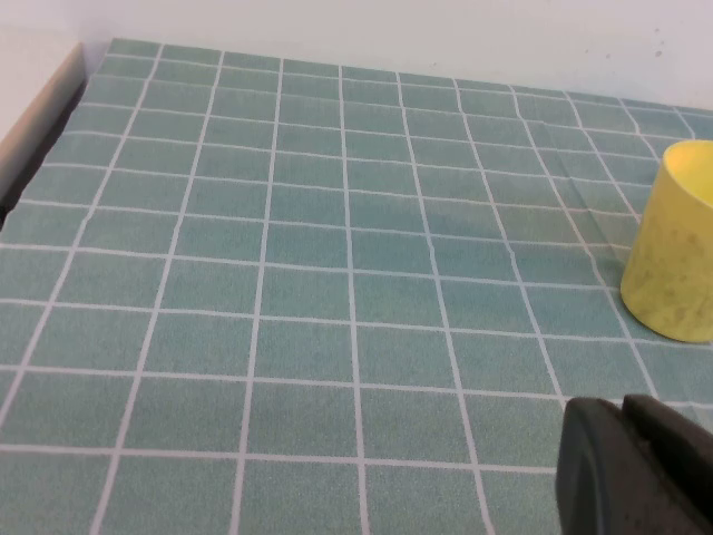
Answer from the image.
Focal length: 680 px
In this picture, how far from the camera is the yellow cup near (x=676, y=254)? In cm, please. 32.8 cm
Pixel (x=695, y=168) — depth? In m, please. 0.356 m
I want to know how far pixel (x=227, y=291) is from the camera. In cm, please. 34.2 cm
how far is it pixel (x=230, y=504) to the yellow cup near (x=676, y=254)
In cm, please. 23.4 cm
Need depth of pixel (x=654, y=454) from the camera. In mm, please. 93 mm
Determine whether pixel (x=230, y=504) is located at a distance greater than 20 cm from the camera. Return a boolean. true
